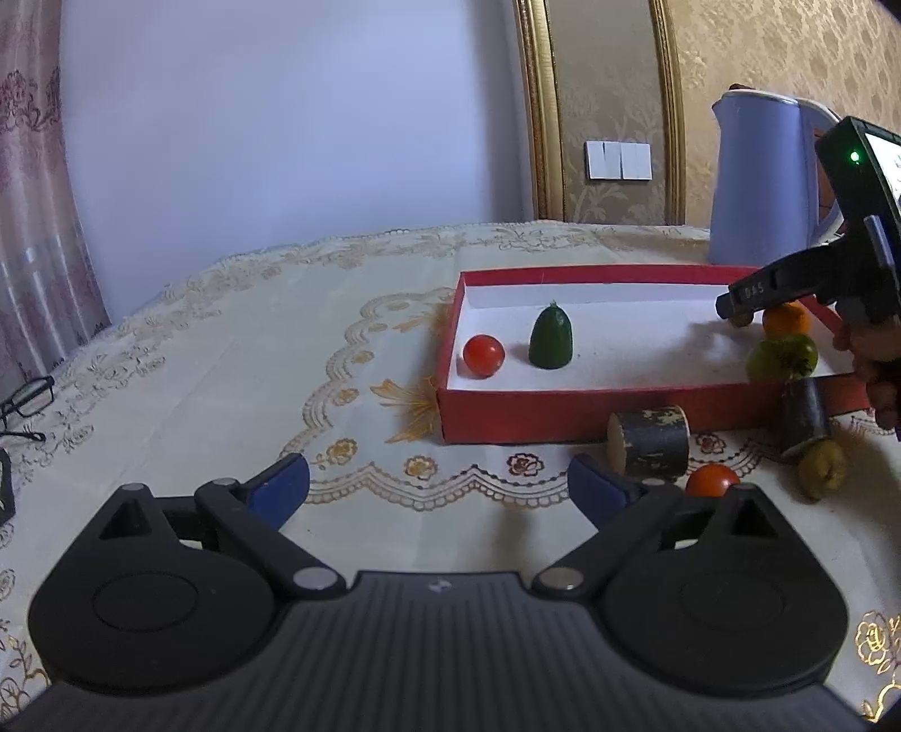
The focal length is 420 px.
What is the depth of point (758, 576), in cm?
4.9
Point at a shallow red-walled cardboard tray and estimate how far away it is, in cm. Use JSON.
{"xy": [567, 415], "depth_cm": 19.8}
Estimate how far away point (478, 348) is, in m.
0.263
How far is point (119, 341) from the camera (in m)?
0.419
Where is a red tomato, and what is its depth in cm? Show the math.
Pixel: (483, 352)
Edges: (468, 339), (498, 369)
Size in pixels = sqrt((498 - 468)^2 + (369 - 339)^2) = 42 px
Actual size: about 2.7 cm
Depth = focal length * actual size / size in pixels = 420 * 2.7 / 42 = 27.0 cm
